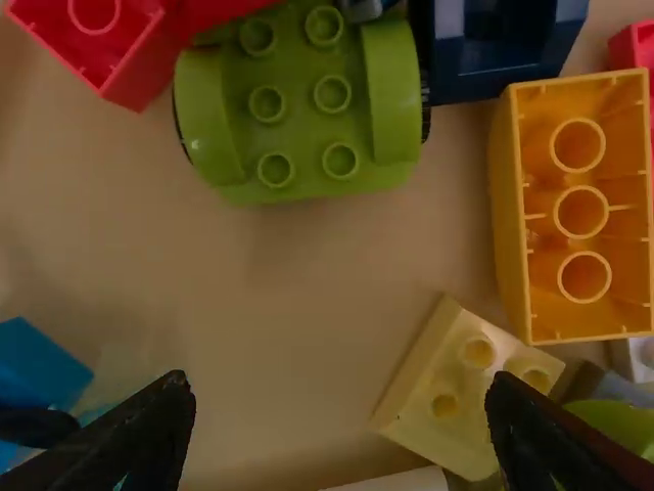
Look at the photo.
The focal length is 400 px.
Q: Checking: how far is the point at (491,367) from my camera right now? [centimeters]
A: about 10.5 cm
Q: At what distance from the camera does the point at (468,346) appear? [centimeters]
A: about 10.6 cm
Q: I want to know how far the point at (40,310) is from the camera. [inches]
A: about 5.2 in
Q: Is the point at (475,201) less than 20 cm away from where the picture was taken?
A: yes
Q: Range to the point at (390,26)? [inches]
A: about 3.5 in
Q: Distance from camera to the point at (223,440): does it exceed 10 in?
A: no
